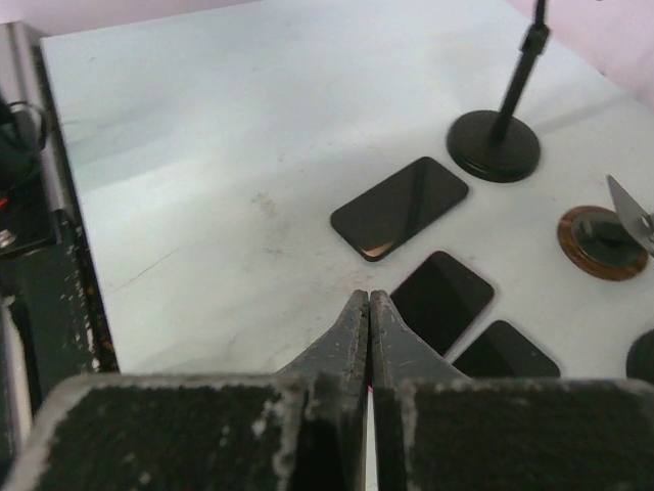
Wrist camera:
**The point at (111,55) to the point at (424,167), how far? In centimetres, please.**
About 44.2 cm.

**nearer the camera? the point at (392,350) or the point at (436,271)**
The point at (392,350).

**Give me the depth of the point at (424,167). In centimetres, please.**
About 48.5 cm.

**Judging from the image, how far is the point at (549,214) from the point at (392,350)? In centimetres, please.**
About 43.2 cm.

